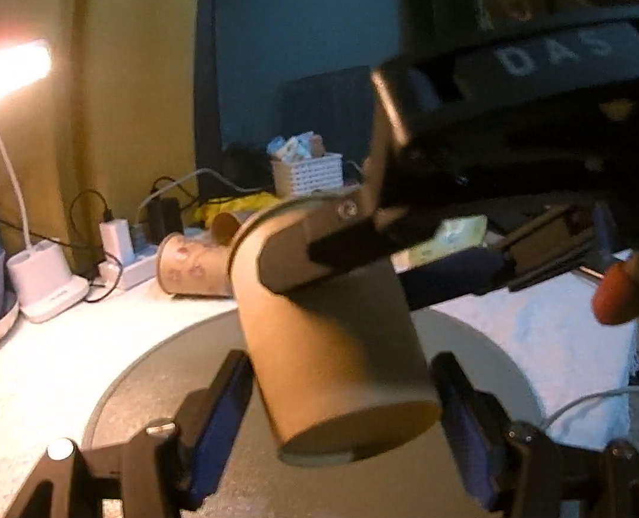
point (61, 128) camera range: 390 mm.
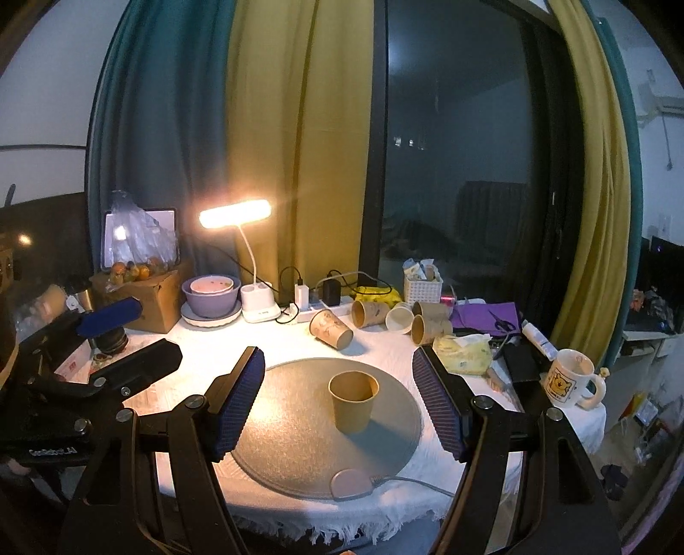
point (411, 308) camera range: 698 mm.
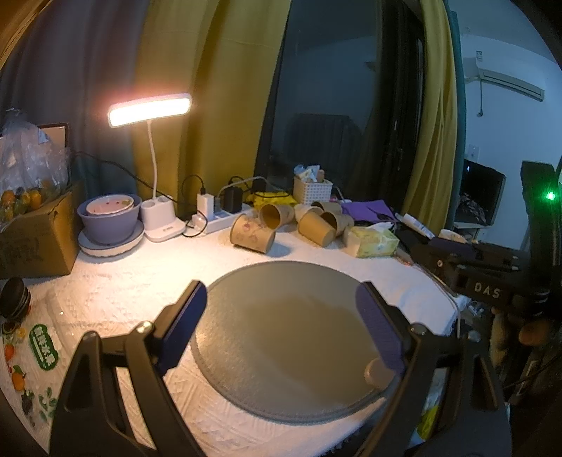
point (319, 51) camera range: 652 mm.
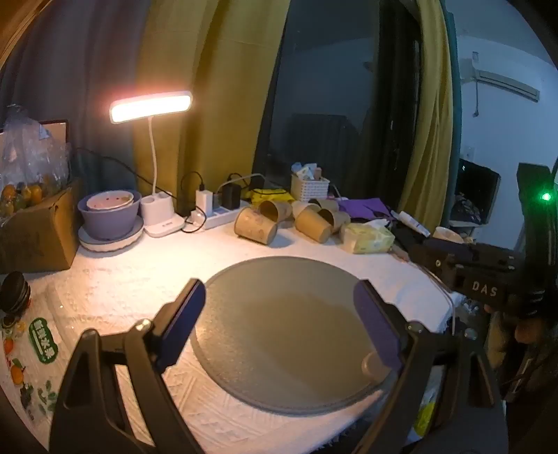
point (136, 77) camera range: 307 mm.
